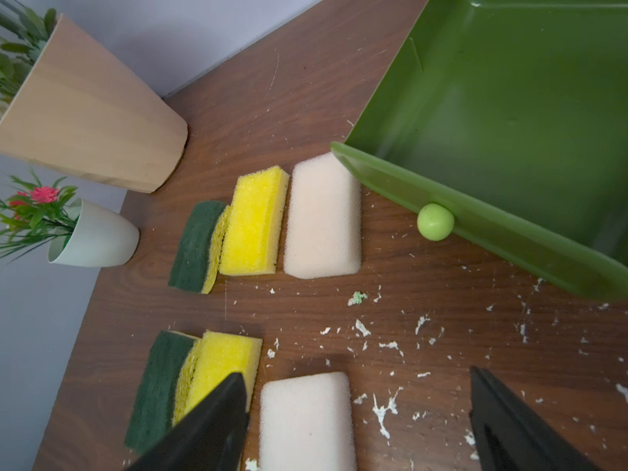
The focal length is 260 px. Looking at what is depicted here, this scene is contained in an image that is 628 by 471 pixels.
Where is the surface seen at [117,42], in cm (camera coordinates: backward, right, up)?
(-57.1, -38.2, 35.4)

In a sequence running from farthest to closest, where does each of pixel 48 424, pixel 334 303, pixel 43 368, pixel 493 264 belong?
pixel 43 368 → pixel 48 424 → pixel 334 303 → pixel 493 264

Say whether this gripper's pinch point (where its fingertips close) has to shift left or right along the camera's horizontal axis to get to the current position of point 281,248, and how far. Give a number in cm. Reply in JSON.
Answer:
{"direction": "left", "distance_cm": 4.8}

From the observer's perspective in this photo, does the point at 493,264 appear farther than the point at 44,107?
No

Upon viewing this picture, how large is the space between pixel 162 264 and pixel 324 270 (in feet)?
1.07

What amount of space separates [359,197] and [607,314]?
197 mm

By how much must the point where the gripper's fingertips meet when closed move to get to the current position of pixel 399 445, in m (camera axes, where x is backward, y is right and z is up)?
(-0.085, 0.048, -0.087)

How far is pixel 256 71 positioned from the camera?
1.706 ft

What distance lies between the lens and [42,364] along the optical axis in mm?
545

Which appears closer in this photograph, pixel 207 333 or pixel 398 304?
pixel 398 304

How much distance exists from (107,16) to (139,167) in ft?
0.95

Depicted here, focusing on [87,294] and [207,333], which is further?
[87,294]

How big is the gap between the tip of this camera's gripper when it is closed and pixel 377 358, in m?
0.13

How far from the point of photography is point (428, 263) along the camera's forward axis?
212mm

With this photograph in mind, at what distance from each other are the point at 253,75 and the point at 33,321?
1.906ft

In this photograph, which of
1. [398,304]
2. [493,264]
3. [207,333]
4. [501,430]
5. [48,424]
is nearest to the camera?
[501,430]

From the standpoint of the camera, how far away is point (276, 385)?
0.23 metres

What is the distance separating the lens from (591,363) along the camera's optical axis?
0.14 m

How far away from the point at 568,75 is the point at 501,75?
0.05 metres

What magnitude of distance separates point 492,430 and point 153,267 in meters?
0.50

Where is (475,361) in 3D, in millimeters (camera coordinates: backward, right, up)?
(-170, 112, -82)

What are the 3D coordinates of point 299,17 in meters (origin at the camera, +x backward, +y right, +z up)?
(-0.505, -0.025, 0.385)

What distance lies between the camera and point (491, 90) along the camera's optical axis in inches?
8.26

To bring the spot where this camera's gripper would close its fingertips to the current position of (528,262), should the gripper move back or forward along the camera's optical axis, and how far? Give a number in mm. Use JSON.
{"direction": "forward", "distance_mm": 48}

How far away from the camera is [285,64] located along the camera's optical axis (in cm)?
47.1

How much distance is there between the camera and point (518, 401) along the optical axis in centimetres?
6.7

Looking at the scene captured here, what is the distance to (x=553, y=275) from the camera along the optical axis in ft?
0.45
